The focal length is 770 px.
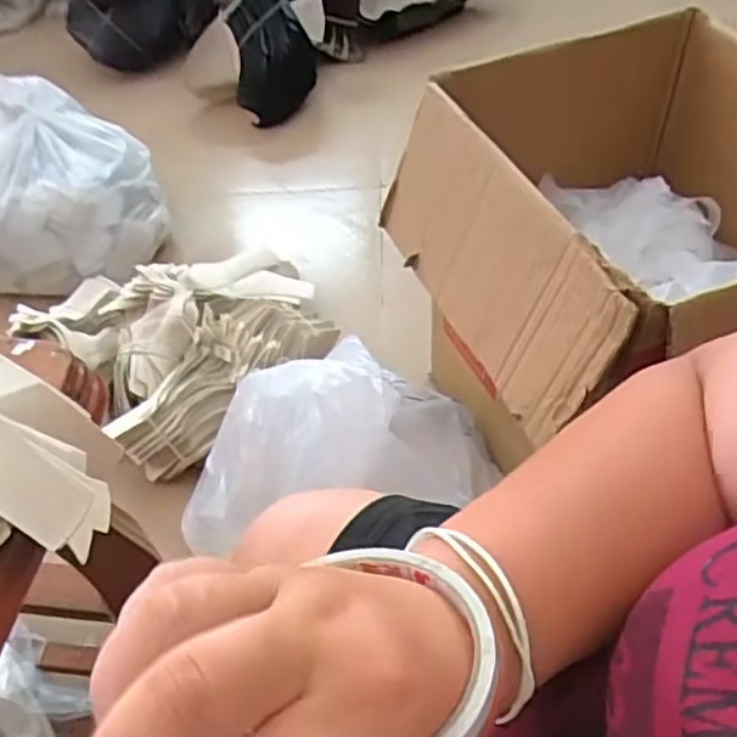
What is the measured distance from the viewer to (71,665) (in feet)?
2.532

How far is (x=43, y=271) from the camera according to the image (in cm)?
120.4

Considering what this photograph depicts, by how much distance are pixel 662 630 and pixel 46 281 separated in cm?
116.8

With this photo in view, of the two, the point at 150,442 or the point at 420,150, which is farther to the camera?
the point at 150,442

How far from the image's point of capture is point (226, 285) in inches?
46.31

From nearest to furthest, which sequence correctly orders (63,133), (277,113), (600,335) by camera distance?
(600,335) < (63,133) < (277,113)

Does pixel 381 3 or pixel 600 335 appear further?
pixel 381 3

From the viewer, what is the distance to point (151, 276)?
1.105 meters

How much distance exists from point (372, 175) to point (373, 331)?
0.415 metres

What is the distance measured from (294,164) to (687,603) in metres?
1.363

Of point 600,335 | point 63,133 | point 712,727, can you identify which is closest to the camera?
point 712,727

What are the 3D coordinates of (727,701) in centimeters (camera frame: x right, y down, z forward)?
(9.6, 8.9, 19.4)

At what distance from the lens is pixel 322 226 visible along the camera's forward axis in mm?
1332

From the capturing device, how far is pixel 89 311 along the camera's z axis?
3.745ft

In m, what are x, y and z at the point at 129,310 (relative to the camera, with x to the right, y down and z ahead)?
(-0.331, -0.077, 1.098)

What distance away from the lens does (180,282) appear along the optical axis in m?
1.121

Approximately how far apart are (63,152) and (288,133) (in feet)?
1.457

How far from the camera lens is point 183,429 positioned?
3.181 ft

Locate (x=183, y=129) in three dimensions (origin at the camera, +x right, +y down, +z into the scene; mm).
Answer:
(-343, -436, 1510)

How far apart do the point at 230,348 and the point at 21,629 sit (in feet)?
1.364

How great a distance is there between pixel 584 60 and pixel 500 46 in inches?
40.67

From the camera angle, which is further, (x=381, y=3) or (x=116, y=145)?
(x=381, y=3)

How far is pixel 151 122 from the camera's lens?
1522mm
